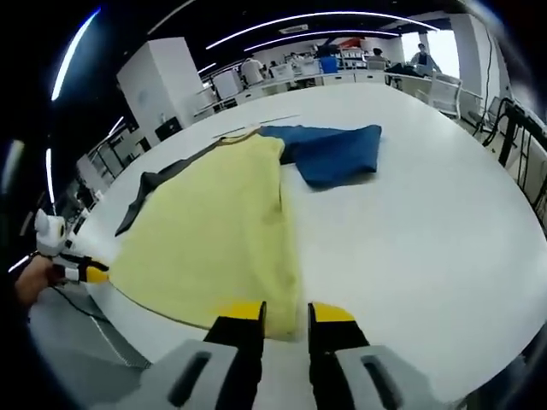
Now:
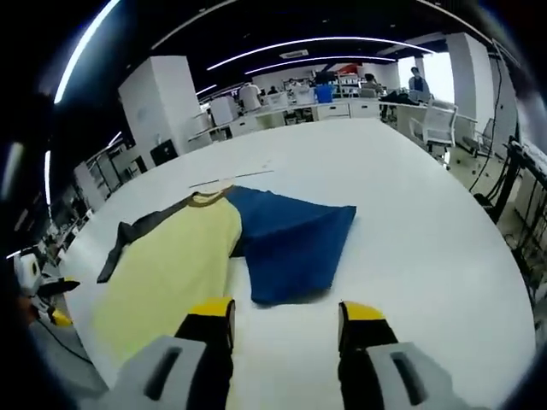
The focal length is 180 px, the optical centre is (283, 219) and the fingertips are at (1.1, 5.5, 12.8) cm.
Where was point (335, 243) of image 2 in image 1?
[372, 142]
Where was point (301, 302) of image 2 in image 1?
[352, 182]
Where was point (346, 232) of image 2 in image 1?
[378, 140]
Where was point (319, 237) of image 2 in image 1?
[358, 137]
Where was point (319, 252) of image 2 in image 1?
[360, 146]
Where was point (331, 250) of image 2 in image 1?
[370, 146]
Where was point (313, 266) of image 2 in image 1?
[358, 154]
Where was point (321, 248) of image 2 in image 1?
[361, 145]
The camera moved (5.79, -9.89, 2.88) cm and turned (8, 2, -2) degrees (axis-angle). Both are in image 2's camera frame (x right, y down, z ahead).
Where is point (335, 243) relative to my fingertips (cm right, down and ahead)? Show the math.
Same point in image 1: (372, 142)
Lens distortion: too large to triangulate
Depth ≈ 20.2 cm
Right of the camera ≈ 6.0 cm
Down from the camera ≈ 2.8 cm
Offset = (right, down, depth) − fingertips = (6.0, 2.8, 20.2) − (1.1, 5.5, 12.8) = (4.9, -2.7, 7.4) cm
Between the fingers? no
